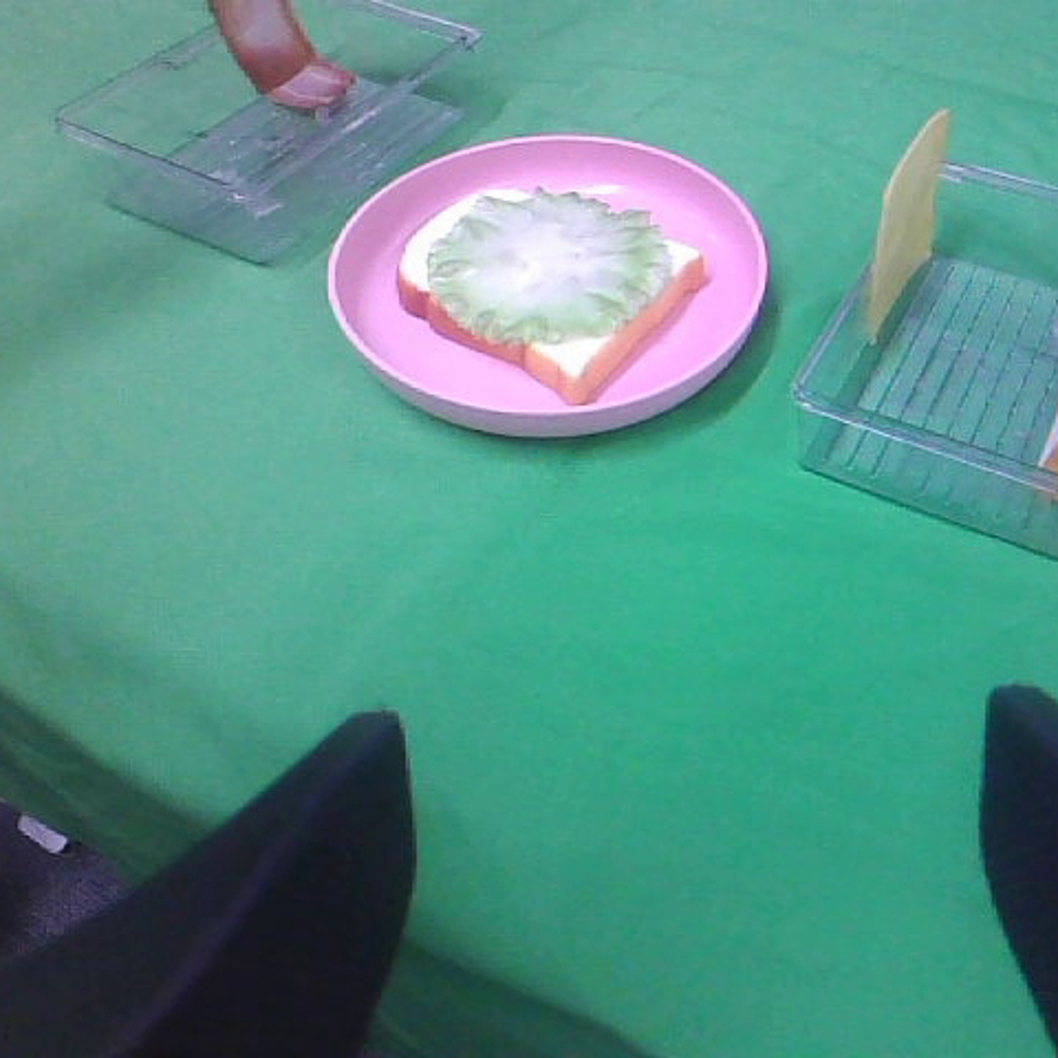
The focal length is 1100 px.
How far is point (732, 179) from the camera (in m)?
0.62
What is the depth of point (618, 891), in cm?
35.2
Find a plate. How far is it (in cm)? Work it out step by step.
Pixel: (457, 384)
Edge pixels: (329, 285), (763, 285)
Apparent size = 763 - 329 = 434 px
Real size ~ 20.1 cm
Depth = focal length * real size / apparent size = 1100 * 20.1 / 434 = 50.9 cm
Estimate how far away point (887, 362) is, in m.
0.52
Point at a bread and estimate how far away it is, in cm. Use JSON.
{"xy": [576, 369], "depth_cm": 48.3}
